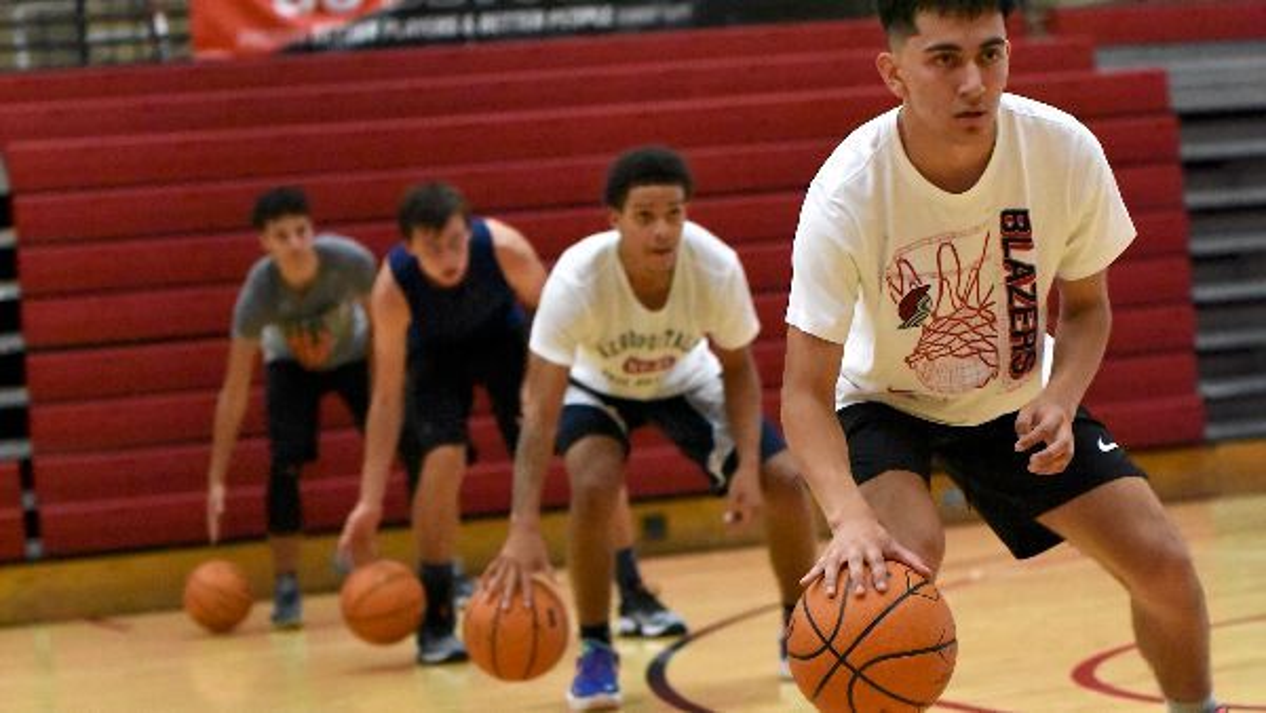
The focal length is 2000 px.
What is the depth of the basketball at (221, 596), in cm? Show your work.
Edge pixels: (217, 558), (217, 634)
Physical span ≈ 29.5 cm
Apparent span = 634 − 558 = 76 px
Distance = focal length × physical span / apparent span = 2000 × 29.5 / 76 = 776.3 cm
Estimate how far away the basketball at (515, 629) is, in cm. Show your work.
Edge pixels: (461, 629), (570, 629)
Physical span ≈ 29.6 cm
Apparent span = 570 − 461 = 109 px
Distance = focal length × physical span / apparent span = 2000 × 29.6 / 109 = 543.1 cm
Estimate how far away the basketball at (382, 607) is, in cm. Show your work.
Edge pixels: (382, 559), (382, 645)
Physical span ≈ 28.4 cm
Apparent span = 645 − 559 = 86 px
Distance = focal length × physical span / apparent span = 2000 × 28.4 / 86 = 660.5 cm
